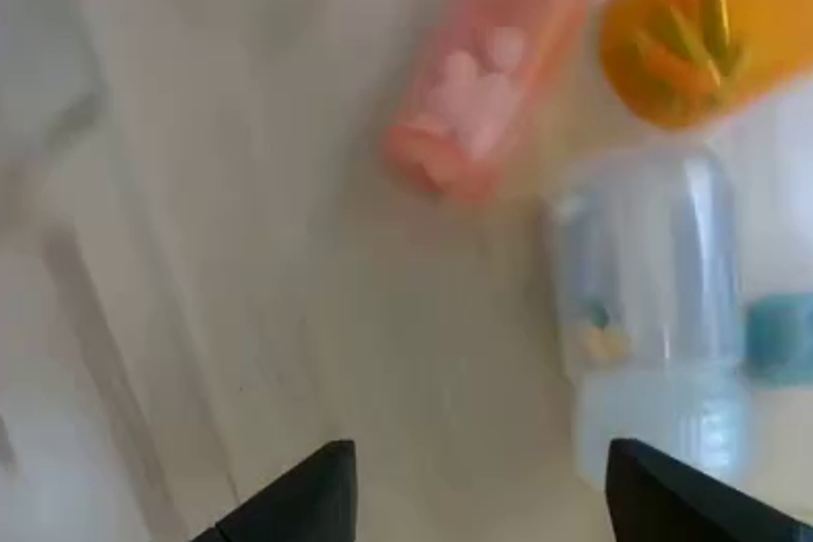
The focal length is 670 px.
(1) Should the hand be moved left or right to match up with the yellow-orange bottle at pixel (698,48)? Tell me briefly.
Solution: Confirmed: right.
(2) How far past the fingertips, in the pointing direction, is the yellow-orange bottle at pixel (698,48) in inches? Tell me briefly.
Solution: The yellow-orange bottle at pixel (698,48): 2.0 inches.
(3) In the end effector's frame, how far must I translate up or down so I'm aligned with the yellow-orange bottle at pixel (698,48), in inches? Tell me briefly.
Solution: Shift 2.6 inches up.
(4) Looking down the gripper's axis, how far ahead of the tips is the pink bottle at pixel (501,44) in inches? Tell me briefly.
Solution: About 1.9 inches, forward only.
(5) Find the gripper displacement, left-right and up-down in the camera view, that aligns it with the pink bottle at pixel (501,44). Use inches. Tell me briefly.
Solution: Shift it 0.1 inches to the right and 2.7 inches up.
